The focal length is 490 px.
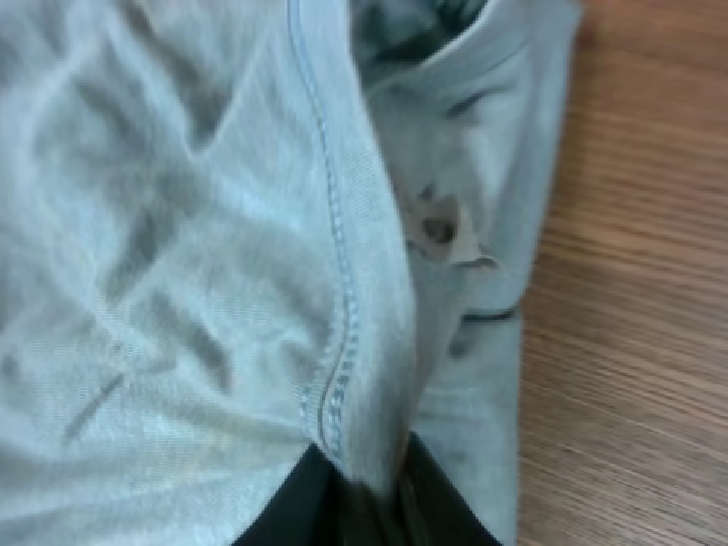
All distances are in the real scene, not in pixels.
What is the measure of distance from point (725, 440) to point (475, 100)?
11.2 cm

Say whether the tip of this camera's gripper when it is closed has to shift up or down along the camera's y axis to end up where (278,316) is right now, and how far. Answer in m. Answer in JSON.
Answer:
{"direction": "up", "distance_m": 0.022}

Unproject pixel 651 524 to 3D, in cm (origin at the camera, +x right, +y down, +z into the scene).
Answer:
(8.1, 7.1, 13.7)

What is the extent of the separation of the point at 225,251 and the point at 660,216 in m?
0.119

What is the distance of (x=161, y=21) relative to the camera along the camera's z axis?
14.3cm

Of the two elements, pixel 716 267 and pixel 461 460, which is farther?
pixel 461 460

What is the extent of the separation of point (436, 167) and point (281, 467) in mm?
97

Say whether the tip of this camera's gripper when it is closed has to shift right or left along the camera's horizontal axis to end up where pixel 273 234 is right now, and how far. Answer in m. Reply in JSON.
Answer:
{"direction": "left", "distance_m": 0.026}

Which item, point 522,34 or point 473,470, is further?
point 473,470

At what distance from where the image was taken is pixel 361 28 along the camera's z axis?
0.127 metres

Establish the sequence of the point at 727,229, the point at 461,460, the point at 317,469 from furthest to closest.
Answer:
the point at 461,460 → the point at 727,229 → the point at 317,469

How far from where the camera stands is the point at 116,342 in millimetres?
156

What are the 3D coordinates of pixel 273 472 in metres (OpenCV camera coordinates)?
(-0.027, 0.059, 0.147)

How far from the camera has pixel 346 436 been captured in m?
0.083

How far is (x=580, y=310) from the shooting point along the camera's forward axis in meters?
0.132

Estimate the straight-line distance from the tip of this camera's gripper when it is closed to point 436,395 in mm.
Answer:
49

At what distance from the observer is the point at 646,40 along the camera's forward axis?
118 mm

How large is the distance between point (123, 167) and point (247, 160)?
4.2 centimetres

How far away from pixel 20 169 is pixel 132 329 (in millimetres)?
65

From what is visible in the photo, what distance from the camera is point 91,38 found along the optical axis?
0.484ft

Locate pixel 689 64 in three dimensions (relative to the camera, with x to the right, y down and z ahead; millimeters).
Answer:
(78, -50, 117)

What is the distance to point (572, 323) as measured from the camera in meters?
0.133

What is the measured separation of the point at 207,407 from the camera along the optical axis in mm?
151

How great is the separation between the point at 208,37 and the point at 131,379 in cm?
10.7

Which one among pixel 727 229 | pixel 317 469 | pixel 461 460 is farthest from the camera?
pixel 461 460

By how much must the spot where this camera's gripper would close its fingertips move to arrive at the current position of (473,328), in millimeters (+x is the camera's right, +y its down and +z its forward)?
(30, -19, 42)
